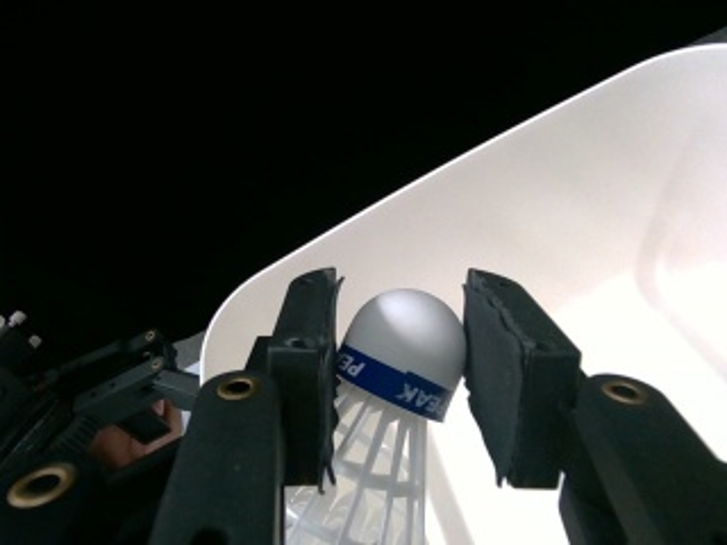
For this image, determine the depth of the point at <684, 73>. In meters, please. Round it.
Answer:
around 0.22 m
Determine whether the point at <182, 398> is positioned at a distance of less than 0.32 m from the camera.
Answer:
yep
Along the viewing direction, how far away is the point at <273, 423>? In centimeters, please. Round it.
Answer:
around 6 cm
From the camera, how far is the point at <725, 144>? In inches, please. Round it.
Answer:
around 9 in
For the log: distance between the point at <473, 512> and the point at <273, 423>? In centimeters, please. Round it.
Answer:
around 25 cm
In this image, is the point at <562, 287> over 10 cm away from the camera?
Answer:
yep
